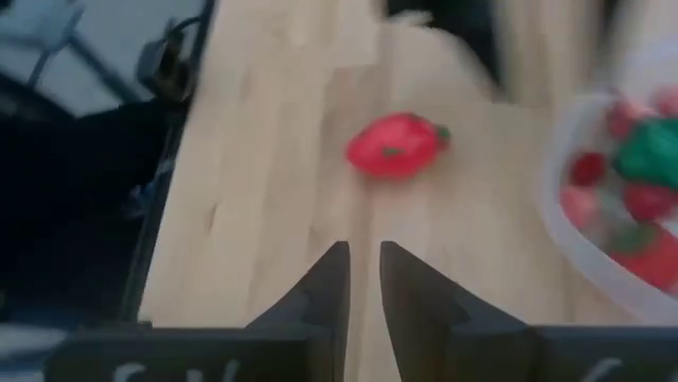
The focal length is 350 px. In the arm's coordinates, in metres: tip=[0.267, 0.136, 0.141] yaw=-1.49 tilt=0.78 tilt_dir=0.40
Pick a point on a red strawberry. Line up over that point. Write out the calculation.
Red strawberry: pixel (587, 170)
Where the gripper would land: (415, 294)
Offset right in the picture ≈ 0.118 m
Offset up in the picture ≈ 0.076 m
Picture right, in the arm's axes = (cos(yaw), sin(yaw)) = (cos(-1.49), sin(-1.49)) = (0.081, -0.997)
Picture up, in the arm's axes = (-sin(yaw), cos(yaw)) = (0.997, 0.081)
Move = offset right · picture right + offset up · picture up = 0.118 · (0.081, -0.997) + 0.076 · (0.997, 0.081) = (0.085, -0.111) m
New position = tip + move = (0.267, 0.136) + (0.085, -0.111) = (0.352, 0.025) m
Length of the move = √(0.085² + (-0.111)²) = 0.140 m
Lined up already (within 0.02 m)? 0.140 ≥ 0.02, so no
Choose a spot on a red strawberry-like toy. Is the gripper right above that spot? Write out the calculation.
Red strawberry-like toy: pixel (398, 143)
Where the gripper would land: (415, 294)
Offset right in the picture ≈ -0.002 m
Offset up in the picture ≈ 0.103 m
Picture right, in the arm's axes = (cos(yaw), sin(yaw)) = (cos(-1.49), sin(-1.49)) = (0.081, -0.997)
Picture up, in the arm's axes = (-sin(yaw), cos(yaw)) = (0.997, 0.081)
Move = offset right · picture right + offset up · picture up = -0.002 · (0.081, -0.997) + 0.103 · (0.997, 0.081) = (0.103, 0.010) m
New position = tip + move = (0.267, 0.136) + (0.103, 0.010) = (0.370, 0.146) m
Length of the move = √(0.103² + 0.010²) = 0.103 m
Lined up (within 0.02 m)? 0.103 ≥ 0.02, so no
